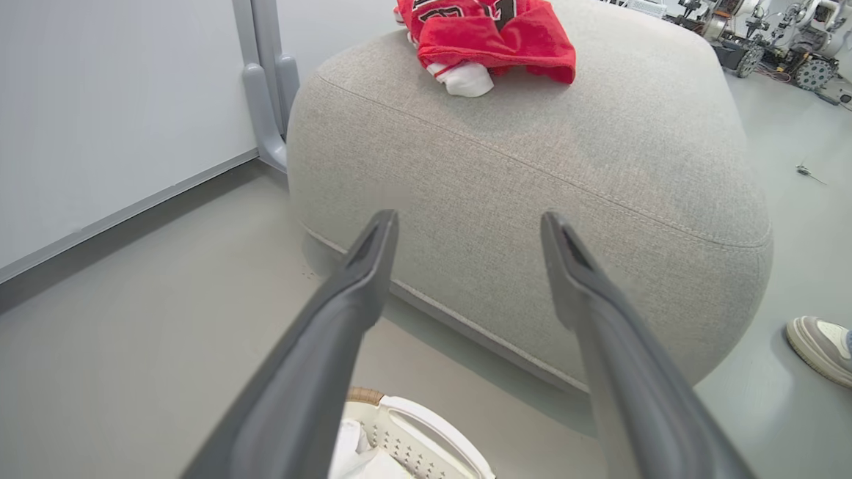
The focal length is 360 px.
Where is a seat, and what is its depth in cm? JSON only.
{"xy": [538, 157], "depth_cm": 34.7}
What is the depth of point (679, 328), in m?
0.322
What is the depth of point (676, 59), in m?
0.582
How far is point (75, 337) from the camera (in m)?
0.456
